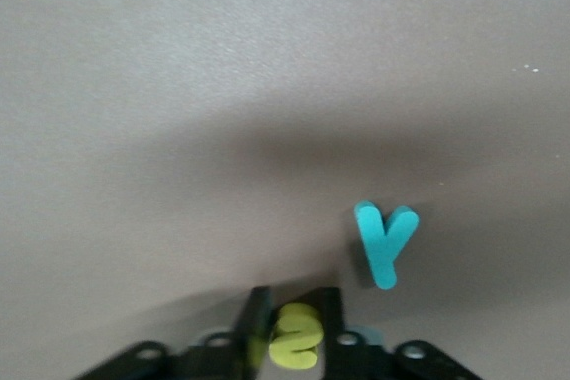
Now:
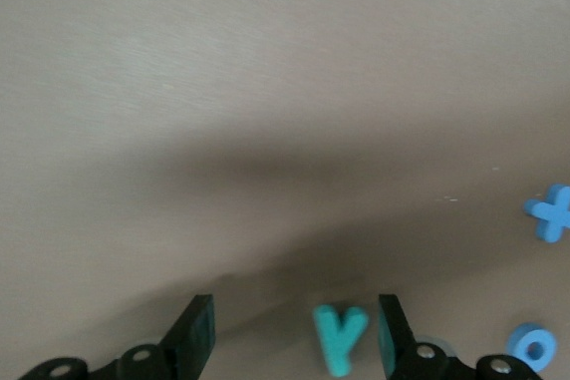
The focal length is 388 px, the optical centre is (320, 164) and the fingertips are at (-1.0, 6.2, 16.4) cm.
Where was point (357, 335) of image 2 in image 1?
[405, 239]
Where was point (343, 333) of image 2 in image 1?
[389, 236]
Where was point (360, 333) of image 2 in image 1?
[409, 237]
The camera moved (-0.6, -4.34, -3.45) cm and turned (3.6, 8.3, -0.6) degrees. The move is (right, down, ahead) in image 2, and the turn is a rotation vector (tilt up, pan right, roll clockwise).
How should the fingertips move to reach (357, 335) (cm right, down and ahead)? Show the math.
Match in image 1: (405, 239)
Lens distortion: small
Without the rotation = (405, 239) rotated by (-3.6, -8.3, 0.6) degrees = (347, 263)
Disparity in y = 263 - 335 = -72 px
Pixels from centre = 263 - 164 = 99 px
Depth = (focal length * move down - pixels from centre * move ahead) / disparity = (388 * (-4.34) - 99 * (-3.45)) / (-72) = (-1683.92 - (-341.55)) / (-72) = -1342.37 / (-72) = 18.6 cm
Right of the camera = (x - centre x) * depth / focal length = (357 - 320) * 18.6 / 388 = 1.8 cm
Down from the camera = (y - centre y) * depth / focal length = (335 - 164) * 18.6 / 388 = 8.2 cm
Offset = (right, down, depth) - fingertips = (1.8, 8.2, 18.6) - (-1.0, 6.2, 16.4) = (2.8, 2.0, 2.2) cm
Between the fingers? no
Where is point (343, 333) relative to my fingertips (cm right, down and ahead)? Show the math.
Match in image 1: (389, 236)
Lens distortion: small
Without the rotation = (389, 236) rotated by (-3.6, -8.3, 0.6) degrees = (332, 261)
Disparity in y = 261 - 333 = -72 px
Pixels from centre = 261 - 164 = 97 px
Depth = (focal length * move down - pixels from centre * move ahead) / disparity = (388 * (-4.34) - 97 * (-3.45)) / (-72) = (-1683.92 - (-334.65)) / (-72) = -1349.27 / (-72) = 18.7 cm
Right of the camera = (x - centre x) * depth / focal length = (343 - 320) * 18.7 / 388 = 1.1 cm
Down from the camera = (y - centre y) * depth / focal length = (333 - 164) * 18.7 / 388 = 8.1 cm
Offset = (right, down, depth) - fingertips = (1.1, 8.1, 18.7) - (-1.0, 6.2, 16.4) = (2.1, 1.9, 2.3) cm
Between the fingers? no
